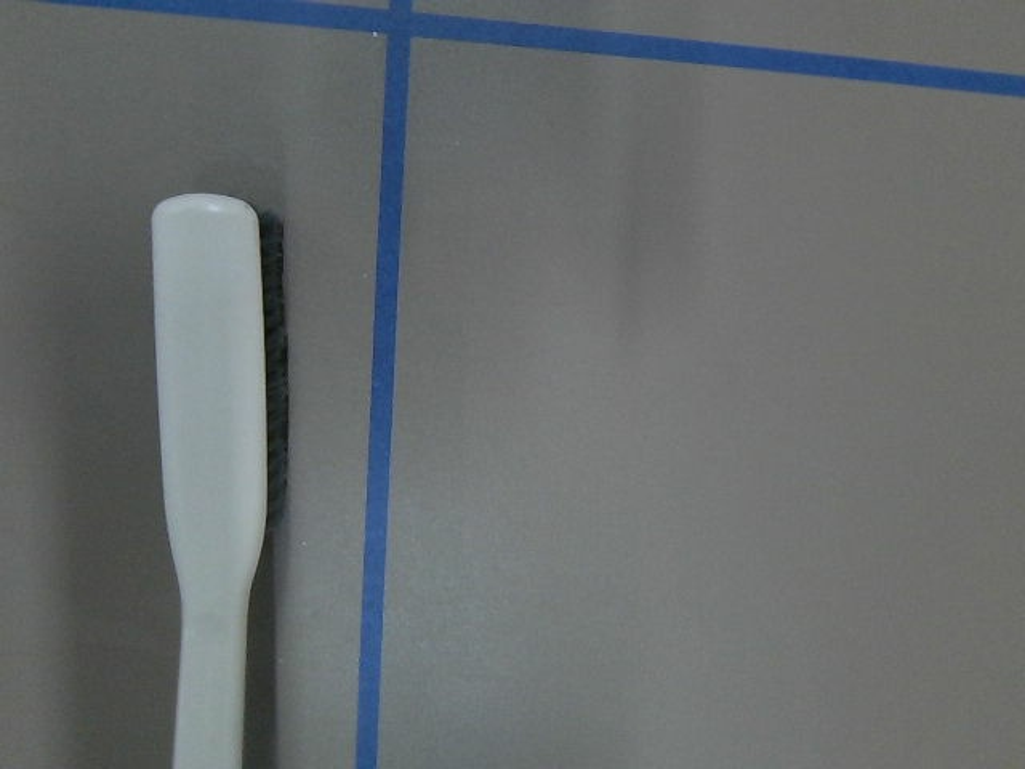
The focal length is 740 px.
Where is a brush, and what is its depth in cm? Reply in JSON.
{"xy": [218, 297], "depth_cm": 28.4}
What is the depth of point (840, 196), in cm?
34.1
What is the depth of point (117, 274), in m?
0.316
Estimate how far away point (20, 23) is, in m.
0.302
